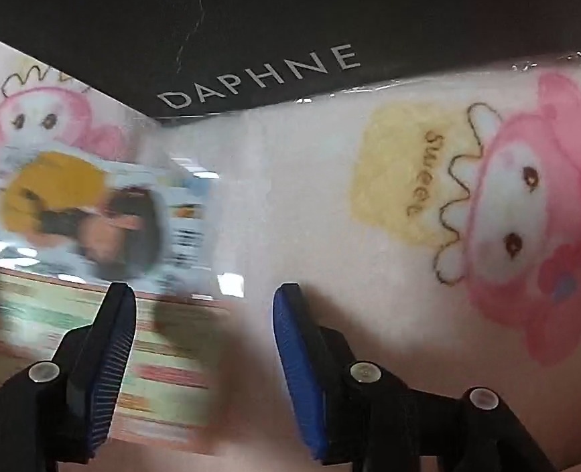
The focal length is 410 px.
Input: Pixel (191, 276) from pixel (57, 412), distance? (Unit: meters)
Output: Around 0.076 m.
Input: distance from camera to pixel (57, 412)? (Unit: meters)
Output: Around 0.067 m.
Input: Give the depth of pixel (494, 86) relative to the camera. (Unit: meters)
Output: Around 0.116 m.
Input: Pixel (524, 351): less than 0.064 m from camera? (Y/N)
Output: N.
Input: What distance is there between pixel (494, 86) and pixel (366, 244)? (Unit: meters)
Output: Around 0.066 m.
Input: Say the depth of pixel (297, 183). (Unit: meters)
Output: Around 0.134 m.
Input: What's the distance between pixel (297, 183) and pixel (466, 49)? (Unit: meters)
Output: Around 0.070 m.
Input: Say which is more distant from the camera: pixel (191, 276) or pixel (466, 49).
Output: Pixel (191, 276).
